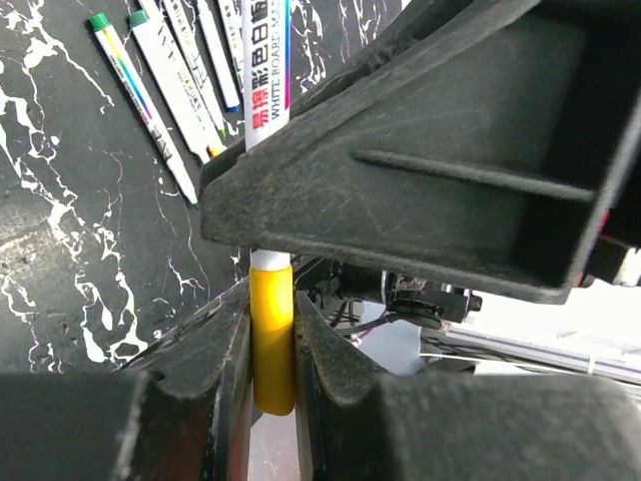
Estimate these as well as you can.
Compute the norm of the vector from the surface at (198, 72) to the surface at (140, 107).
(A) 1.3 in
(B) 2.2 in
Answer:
B
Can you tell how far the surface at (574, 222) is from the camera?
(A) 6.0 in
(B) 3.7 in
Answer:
B
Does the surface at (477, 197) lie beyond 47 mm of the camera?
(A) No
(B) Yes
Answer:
B
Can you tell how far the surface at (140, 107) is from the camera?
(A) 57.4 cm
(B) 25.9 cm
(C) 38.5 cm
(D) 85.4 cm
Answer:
B
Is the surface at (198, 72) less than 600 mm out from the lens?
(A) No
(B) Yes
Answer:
B
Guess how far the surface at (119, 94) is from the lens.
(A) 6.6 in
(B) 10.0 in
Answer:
B
